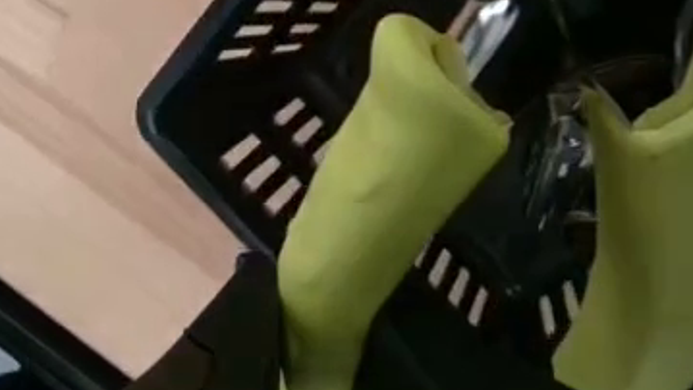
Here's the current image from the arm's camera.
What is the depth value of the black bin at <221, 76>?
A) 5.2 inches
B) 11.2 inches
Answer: A
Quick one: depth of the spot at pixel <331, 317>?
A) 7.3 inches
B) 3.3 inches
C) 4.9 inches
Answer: B
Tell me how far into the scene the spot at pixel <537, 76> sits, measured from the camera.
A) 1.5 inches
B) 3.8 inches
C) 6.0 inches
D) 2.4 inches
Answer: C
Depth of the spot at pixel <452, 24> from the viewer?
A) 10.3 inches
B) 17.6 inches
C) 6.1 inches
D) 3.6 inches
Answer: C
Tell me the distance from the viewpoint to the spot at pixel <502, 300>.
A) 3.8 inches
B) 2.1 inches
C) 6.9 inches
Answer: C
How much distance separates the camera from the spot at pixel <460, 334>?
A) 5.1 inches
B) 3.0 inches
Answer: B
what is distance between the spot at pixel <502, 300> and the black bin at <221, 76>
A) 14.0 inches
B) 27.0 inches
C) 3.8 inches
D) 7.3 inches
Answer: C
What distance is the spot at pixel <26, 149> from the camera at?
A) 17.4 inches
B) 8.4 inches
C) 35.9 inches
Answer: B
